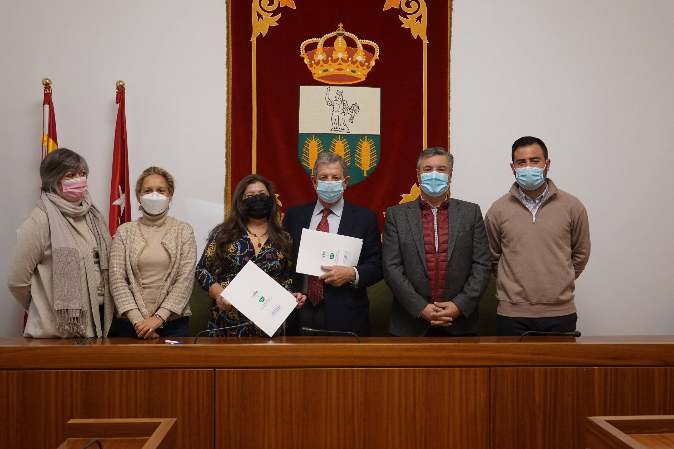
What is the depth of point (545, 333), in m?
2.162
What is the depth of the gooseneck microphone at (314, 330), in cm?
241.2
